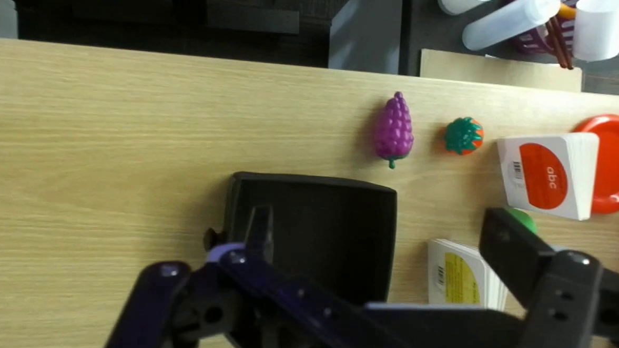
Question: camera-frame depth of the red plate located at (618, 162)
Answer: 54.8 cm

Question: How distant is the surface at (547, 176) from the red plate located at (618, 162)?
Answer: 20.2 cm

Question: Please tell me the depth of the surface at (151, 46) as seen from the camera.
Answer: 114.2 cm

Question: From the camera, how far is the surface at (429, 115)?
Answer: 47.2 cm

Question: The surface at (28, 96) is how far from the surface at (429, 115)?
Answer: 42.9 cm

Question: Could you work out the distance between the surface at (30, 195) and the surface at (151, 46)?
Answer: 88.8 cm

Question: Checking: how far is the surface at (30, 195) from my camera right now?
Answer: 37.5 cm

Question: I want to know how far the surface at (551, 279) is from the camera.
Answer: 9.9 cm

